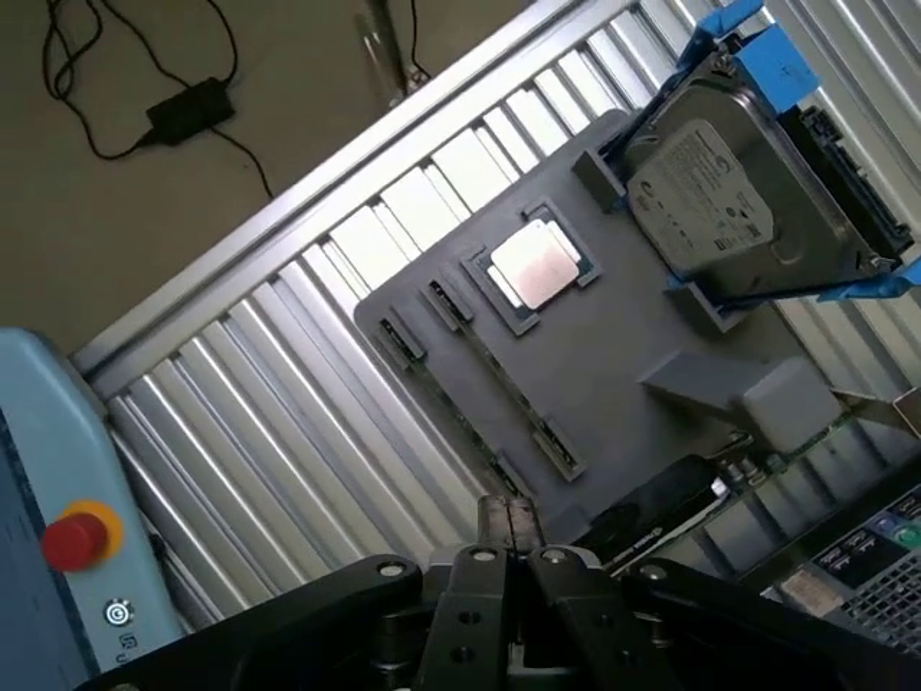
Input: how wide would u say the processor chip at column 536, row 262 is
Output: 1.9 in
